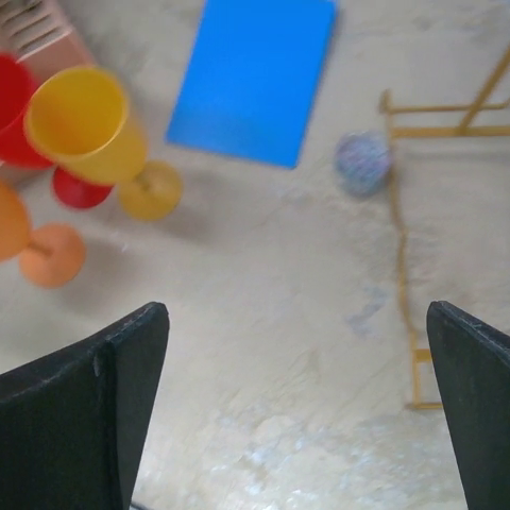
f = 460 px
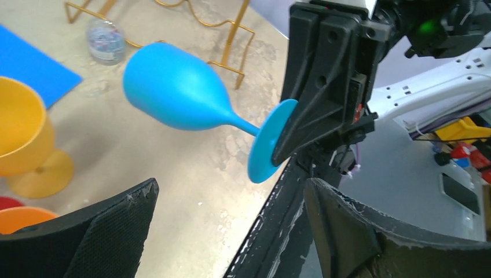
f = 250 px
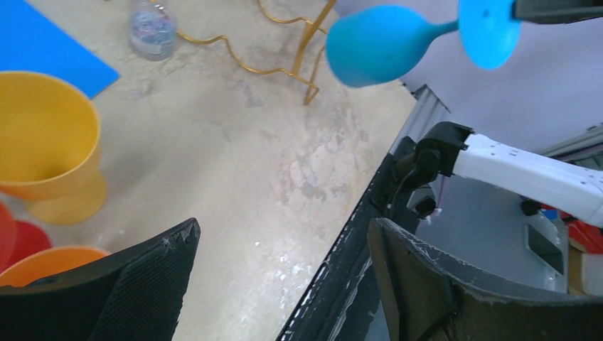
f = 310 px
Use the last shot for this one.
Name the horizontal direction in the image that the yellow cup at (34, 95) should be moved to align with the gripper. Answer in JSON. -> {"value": "right"}
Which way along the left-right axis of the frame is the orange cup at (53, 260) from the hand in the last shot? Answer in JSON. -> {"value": "left"}
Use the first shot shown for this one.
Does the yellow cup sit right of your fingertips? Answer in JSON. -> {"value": false}
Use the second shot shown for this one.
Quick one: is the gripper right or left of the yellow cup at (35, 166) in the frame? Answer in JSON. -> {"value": "right"}
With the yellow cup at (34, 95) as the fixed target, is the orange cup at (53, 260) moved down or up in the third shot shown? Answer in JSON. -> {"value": "up"}
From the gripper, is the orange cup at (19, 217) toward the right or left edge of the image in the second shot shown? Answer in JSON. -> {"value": "left"}
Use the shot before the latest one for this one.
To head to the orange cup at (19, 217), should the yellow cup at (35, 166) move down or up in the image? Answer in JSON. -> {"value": "down"}
